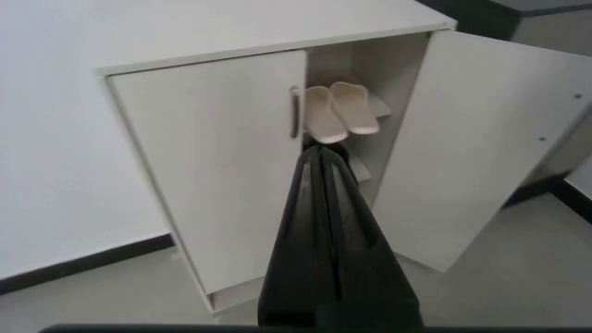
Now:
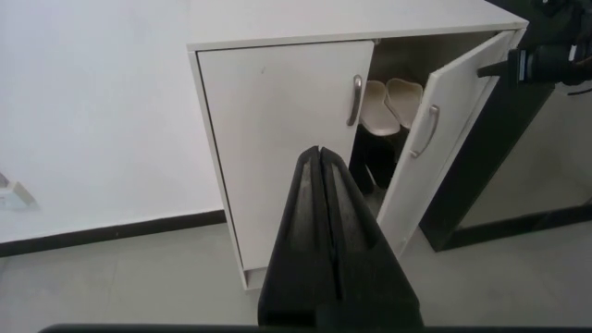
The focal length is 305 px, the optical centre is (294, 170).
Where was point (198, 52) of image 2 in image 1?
[110, 76]
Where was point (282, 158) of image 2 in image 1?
[227, 177]
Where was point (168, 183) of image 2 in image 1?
[116, 210]
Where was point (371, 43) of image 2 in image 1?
[303, 53]
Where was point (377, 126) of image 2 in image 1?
[326, 133]
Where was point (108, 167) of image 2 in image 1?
[43, 201]
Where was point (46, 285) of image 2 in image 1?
out of view
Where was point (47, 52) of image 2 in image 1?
out of view
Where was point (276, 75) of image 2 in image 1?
[205, 93]
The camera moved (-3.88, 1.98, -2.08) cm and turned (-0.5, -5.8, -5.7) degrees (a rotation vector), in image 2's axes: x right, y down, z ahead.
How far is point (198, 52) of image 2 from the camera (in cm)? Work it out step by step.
In image 1: (110, 76)
Lens distortion: small
Corrected for the turn = (110, 76) rotated by (0.5, 5.8, 5.7) degrees = (159, 63)
Parallax in x = 159 − 198 = -39 px
Pixels from centre = 159 − 294 = -135 px
Depth = (focal length × move right − pixels from centre × move ahead) ÷ parallax = (305 × (-3.88) − (-135) × (-2.08)) ÷ (-39) = (-1183.4 − 280.8) ÷ (-39) = -1464.2 ÷ (-39) = 37.5 cm
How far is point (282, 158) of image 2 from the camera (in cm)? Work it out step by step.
In image 1: (227, 177)
Lens distortion: small
Corrected for the turn = (227, 177) rotated by (0.5, 5.8, 5.7) degrees = (258, 169)
Parallax in x = 258 − 282 = -24 px
Pixels from centre = 258 − 294 = -36 px
Depth = (focal length × move right − pixels from centre × move ahead) ÷ parallax = (305 × (-3.88) − (-36) × (-2.08)) ÷ (-24) = (-1183.4 − 74.88) ÷ (-24) = -1258.28 ÷ (-24) = 52.4 cm
